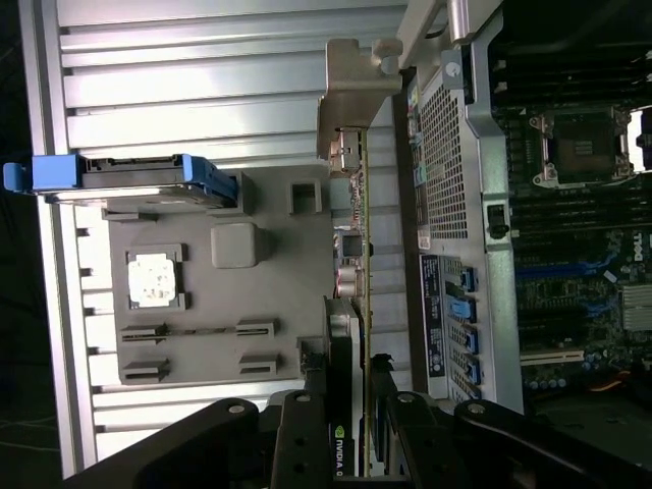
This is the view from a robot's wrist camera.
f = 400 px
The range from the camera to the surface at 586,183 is 15.0 inches.
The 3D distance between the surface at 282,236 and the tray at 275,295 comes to 2.3 inches.
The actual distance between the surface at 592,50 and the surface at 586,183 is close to 5.0 inches.
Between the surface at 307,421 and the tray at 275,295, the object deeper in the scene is the tray at 275,295.
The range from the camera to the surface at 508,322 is 9.2 inches.
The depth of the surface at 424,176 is 13.7 inches.
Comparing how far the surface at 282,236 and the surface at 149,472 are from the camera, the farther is the surface at 282,236.
